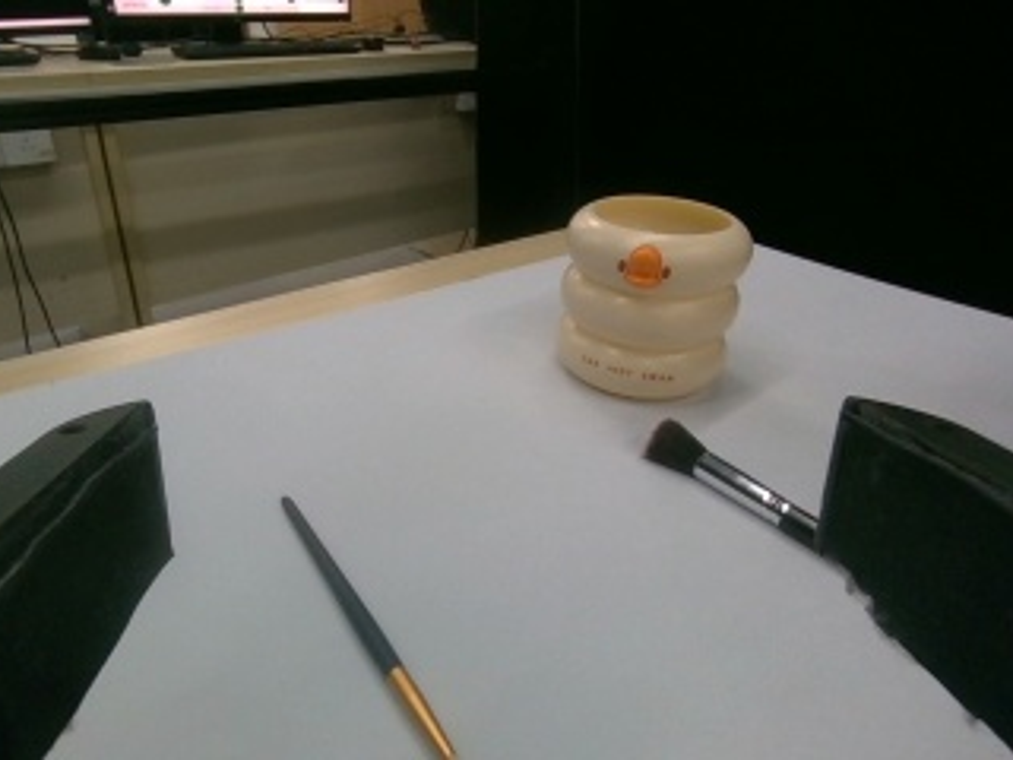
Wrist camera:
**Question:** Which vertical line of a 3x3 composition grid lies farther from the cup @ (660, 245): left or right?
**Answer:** left

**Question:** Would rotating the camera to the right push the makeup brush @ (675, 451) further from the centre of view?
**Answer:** no

